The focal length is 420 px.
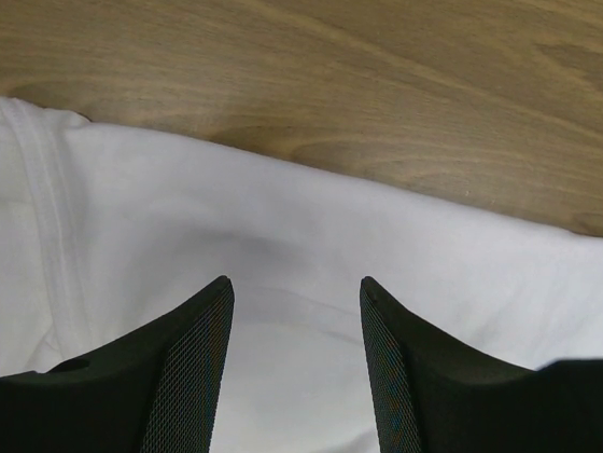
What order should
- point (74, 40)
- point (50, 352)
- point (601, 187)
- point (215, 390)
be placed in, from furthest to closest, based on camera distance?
point (601, 187), point (50, 352), point (74, 40), point (215, 390)

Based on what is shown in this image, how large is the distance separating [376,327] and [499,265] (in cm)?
13.2

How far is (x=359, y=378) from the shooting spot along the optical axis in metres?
0.204

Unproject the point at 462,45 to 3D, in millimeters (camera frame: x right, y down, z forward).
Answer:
(73, -82, 190)

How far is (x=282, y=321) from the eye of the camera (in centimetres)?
20.0

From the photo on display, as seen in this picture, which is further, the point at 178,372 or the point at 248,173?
the point at 248,173

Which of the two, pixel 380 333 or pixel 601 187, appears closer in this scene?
pixel 380 333

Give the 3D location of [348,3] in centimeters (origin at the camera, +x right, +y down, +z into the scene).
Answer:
(2.0, -9.5, 17.9)

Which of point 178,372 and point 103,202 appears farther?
point 103,202

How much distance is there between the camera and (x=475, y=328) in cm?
21.3

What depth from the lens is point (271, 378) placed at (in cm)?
19.7

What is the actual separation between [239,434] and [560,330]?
178mm

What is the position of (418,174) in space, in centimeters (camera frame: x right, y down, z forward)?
(5.5, -2.5, 19.8)

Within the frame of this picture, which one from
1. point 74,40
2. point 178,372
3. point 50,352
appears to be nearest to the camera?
point 178,372

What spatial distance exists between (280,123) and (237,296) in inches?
3.15

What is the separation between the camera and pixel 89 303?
185 mm

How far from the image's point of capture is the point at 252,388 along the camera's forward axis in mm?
196

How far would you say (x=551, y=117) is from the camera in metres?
0.203

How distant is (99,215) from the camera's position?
179mm

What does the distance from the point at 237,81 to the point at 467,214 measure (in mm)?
124

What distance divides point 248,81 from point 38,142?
3.46 inches

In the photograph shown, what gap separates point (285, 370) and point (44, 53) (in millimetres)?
167

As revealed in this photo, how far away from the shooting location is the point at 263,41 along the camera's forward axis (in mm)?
177
